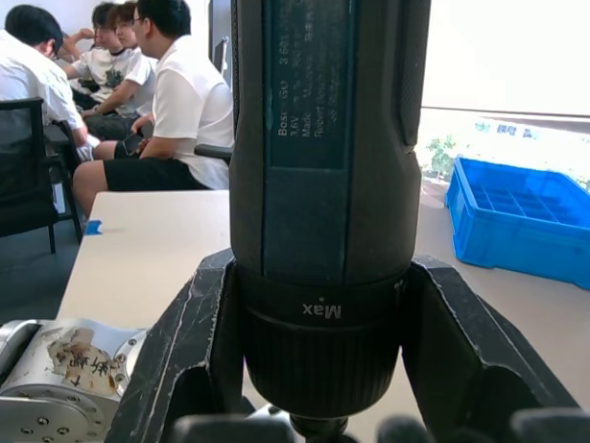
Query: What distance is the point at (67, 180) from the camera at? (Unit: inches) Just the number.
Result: 53.8
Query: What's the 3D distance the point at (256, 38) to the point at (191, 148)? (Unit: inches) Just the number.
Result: 53.4
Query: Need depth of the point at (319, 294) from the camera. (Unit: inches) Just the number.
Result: 2.7
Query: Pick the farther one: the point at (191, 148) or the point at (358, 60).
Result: point at (191, 148)
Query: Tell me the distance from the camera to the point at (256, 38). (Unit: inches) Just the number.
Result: 2.4
